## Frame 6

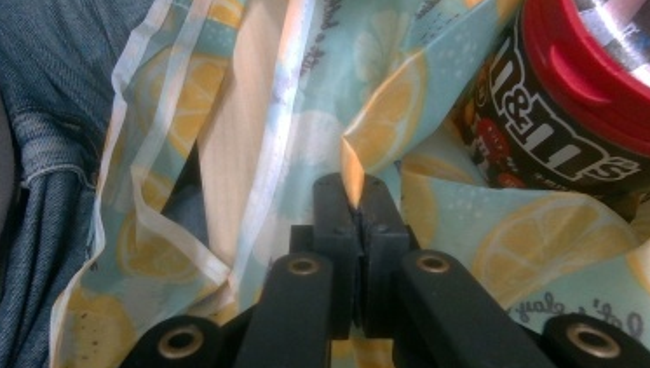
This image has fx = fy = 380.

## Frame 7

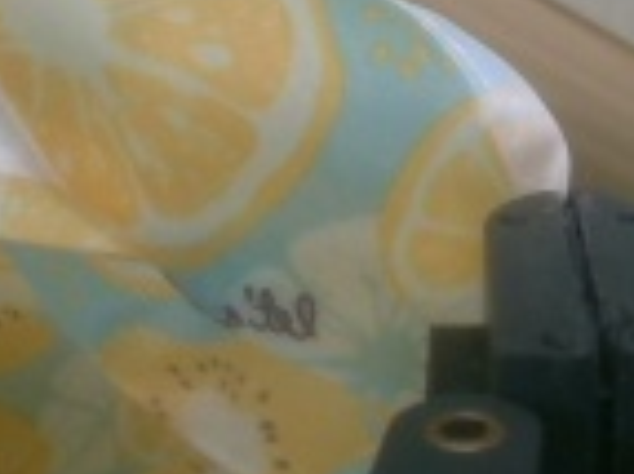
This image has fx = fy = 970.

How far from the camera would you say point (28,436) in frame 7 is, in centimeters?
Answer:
21cm
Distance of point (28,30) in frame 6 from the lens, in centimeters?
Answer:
22cm
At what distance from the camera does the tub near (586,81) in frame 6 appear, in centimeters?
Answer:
8cm
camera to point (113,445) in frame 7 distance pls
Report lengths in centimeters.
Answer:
21cm
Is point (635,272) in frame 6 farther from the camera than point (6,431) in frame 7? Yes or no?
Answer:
no
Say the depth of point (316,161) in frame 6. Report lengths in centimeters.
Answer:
10cm
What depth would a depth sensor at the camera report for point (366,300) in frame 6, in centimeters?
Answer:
7cm
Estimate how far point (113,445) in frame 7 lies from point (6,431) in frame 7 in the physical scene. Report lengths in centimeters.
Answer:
2cm
